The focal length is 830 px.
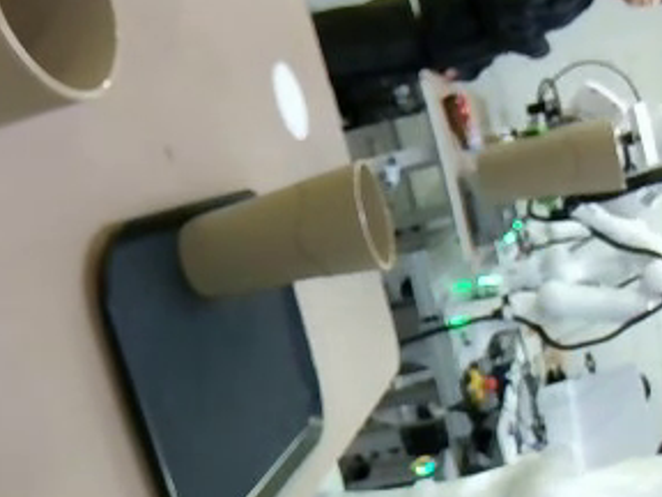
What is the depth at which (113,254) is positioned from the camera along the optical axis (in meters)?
0.56

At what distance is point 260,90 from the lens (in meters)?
0.95

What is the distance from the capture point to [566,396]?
2.79m

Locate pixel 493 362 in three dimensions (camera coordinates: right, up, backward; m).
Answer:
(0.567, -0.390, -2.862)

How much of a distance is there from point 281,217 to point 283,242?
19 millimetres

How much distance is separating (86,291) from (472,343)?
230.2 cm

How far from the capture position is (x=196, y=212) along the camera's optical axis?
0.69 metres

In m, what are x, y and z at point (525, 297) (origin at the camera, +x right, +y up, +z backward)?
(0.637, -0.154, -2.693)

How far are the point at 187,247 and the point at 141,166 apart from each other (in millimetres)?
74

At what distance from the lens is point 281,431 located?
0.77 m

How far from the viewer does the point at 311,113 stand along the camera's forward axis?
3.673 ft

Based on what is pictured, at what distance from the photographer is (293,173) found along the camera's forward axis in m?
0.99

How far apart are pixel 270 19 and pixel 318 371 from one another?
45.1 cm

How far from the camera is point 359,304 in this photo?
1110 millimetres

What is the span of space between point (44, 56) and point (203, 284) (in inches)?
14.01

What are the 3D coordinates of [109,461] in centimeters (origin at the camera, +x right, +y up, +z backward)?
(-14.3, -13.4, -51.1)

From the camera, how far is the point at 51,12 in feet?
1.08
